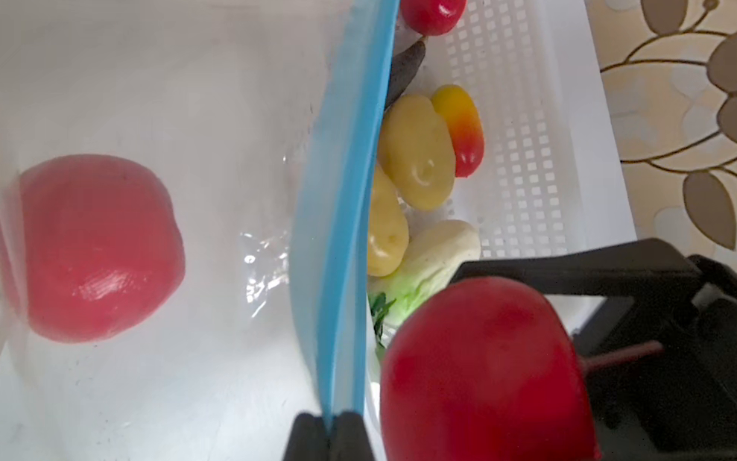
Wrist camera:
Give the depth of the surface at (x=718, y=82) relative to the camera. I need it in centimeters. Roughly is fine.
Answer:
It's about 69 centimeters away.
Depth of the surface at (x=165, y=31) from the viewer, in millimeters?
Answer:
Its depth is about 313 millimeters.
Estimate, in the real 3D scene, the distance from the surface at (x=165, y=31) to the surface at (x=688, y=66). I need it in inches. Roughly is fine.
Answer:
Around 28 inches.
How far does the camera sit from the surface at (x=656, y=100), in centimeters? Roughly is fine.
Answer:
The depth is 74 centimeters.
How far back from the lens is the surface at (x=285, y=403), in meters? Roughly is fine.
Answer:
Its depth is about 0.38 meters.
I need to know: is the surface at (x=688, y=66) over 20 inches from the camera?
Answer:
yep
